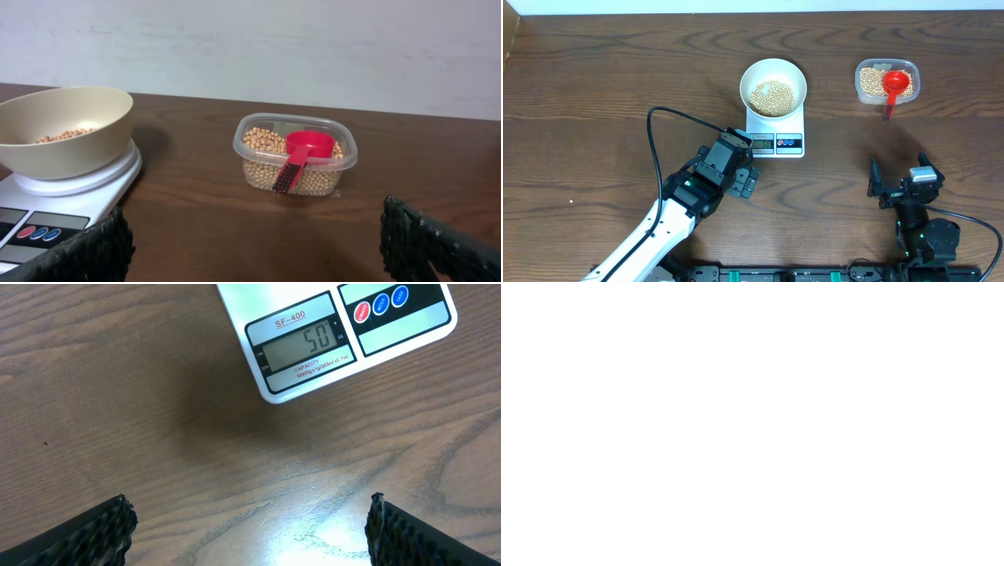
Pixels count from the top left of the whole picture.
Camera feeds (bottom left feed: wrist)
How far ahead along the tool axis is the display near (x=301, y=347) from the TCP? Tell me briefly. 11.9 centimetres forward.
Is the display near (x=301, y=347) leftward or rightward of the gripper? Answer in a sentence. Pretty sure it's right.
